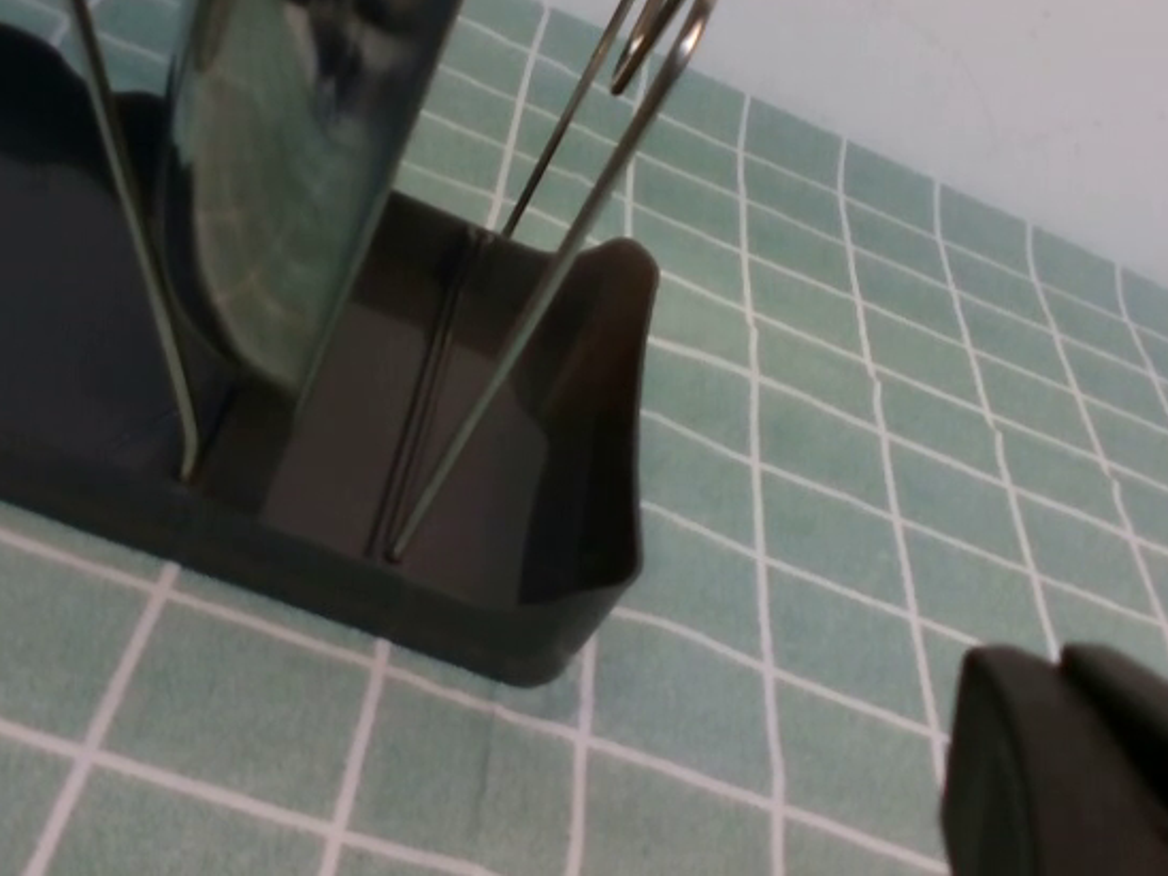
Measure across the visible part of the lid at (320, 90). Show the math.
True size ≈ 3.8 cm
Opposite edges: (180, 35), (412, 126)
Apparent size = √((412 - 180)² + (126 - 35)²) = 249 px
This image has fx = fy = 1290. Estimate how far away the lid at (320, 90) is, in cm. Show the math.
Distance = focal length · true size / apparent size = 1290 · 3.8 / 249 = 19.7 cm
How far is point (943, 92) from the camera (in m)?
0.567
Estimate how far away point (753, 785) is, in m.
0.309
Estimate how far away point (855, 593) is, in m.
0.375
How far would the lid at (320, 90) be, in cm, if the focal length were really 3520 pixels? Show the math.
Distance = focal length · true size / apparent size = 3520 · 3.8 / 249 = 53.7 cm
